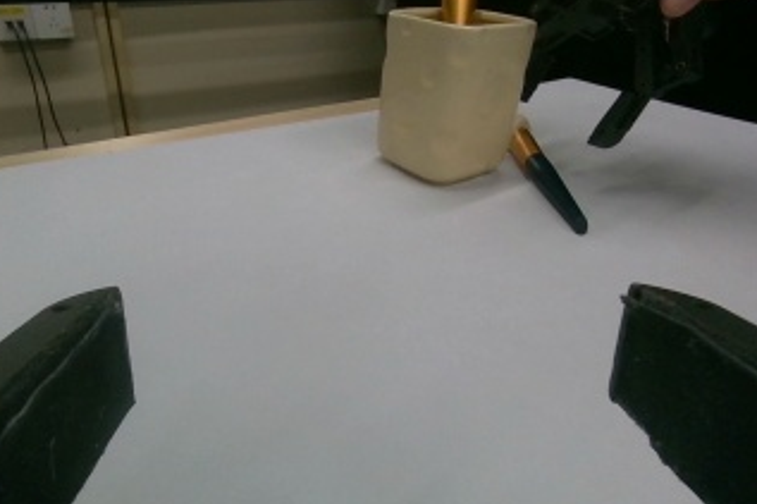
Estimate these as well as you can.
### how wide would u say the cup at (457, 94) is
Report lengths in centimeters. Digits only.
9.5

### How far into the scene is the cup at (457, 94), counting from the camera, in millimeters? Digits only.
340

